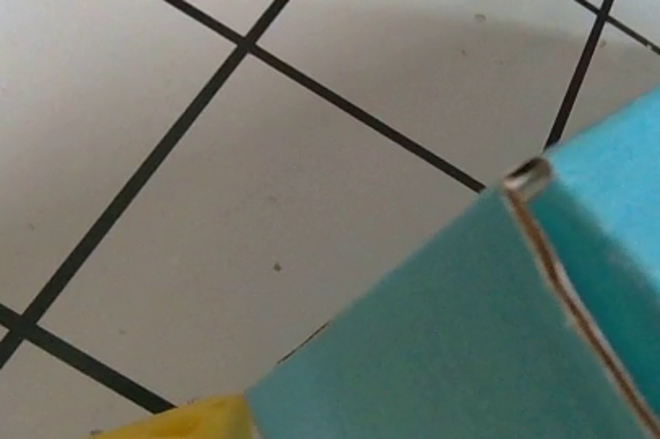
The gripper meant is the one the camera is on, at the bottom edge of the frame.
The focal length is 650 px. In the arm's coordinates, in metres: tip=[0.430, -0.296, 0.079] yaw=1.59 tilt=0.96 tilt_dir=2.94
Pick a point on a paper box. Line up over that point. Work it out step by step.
Paper box: pixel (626, 355)
Spot straight below the gripper: (367, 429)
Offset right in the picture: about 0.004 m
Offset up in the picture: about 0.000 m
Picture right, in the arm's axes = (cos(yaw), sin(yaw)) = (cos(1.59), sin(1.59)) = (-0.019, 1.000)
Picture up, in the arm's axes = (-sin(yaw), cos(yaw)) = (-1.000, -0.019)
Move = offset right * picture right + offset up * picture up = 0.004 * (-0.019, 1.000) + 0.000 * (-1.000, -0.019) = (0.000, 0.004) m
New position = tip + move = (0.430, -0.296) + (0.000, 0.004) = (0.430, -0.292) m
Length of the move = sqrt(0.000^2 + 0.004^2) = 0.004 m
Already lined up (within 0.02 m)? 0.004 < 0.02, so yes
